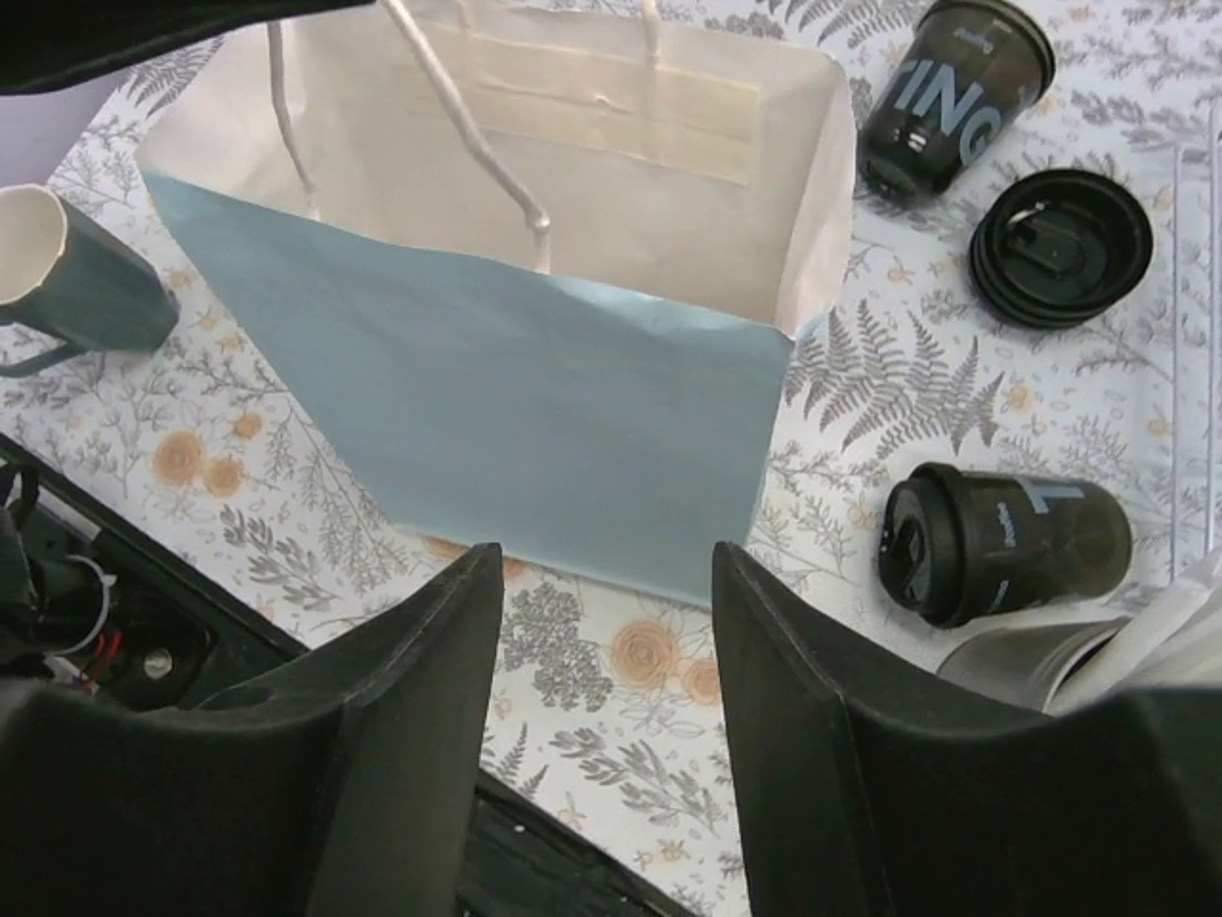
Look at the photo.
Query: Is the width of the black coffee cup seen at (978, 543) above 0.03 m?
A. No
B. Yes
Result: B
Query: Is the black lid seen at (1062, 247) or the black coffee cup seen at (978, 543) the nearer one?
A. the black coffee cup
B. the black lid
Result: A
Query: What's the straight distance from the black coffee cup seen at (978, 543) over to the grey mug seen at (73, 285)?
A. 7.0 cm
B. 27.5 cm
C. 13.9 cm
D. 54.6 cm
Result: D
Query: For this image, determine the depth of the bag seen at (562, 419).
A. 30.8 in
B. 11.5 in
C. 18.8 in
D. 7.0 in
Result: B
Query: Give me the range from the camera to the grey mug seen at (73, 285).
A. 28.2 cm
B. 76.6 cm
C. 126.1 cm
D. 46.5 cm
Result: D
